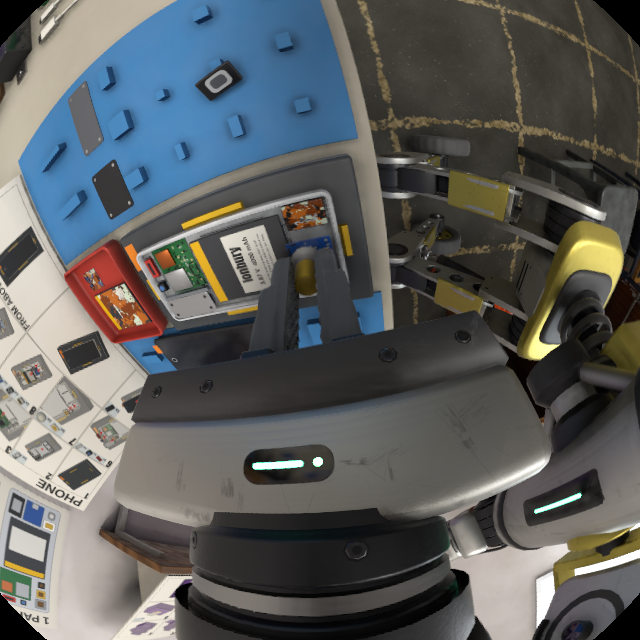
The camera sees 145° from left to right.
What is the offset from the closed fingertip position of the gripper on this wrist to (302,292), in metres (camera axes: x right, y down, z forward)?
(-0.001, 0.016, -0.011)

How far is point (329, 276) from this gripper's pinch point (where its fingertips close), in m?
0.04

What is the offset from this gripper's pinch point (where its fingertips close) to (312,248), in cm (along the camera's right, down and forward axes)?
(0.4, -1.3, 0.2)

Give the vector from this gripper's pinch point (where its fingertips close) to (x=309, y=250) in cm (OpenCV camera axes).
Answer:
(0.2, -1.1, 0.2)

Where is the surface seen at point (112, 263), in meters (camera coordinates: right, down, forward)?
(-0.217, -0.059, 0.198)

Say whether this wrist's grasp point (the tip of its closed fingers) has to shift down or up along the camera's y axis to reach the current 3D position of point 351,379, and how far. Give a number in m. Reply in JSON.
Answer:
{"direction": "down", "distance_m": 0.045}

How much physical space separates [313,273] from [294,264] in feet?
0.09

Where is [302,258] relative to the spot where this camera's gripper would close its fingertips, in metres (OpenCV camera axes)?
(-0.002, -0.006, 0.002)

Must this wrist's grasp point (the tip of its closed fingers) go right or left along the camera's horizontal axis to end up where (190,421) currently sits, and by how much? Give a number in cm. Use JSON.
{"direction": "left", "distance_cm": 2.7}

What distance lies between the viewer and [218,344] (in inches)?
10.19

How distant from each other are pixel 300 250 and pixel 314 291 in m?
0.03

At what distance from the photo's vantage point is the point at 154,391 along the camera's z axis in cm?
6.8

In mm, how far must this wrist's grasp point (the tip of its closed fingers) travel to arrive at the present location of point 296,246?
16

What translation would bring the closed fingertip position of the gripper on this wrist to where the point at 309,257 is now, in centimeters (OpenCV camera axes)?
(0.2, -0.7, 0.2)

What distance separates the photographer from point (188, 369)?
0.07m

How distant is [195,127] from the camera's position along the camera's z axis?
12.6 cm

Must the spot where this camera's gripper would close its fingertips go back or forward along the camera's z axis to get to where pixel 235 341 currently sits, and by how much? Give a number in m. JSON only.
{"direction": "forward", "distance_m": 0.105}

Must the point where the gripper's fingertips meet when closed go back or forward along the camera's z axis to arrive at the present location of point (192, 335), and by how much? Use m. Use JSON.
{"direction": "forward", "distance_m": 0.102}

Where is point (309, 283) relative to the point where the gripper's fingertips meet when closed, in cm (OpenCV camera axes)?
(0.3, 1.2, -1.5)
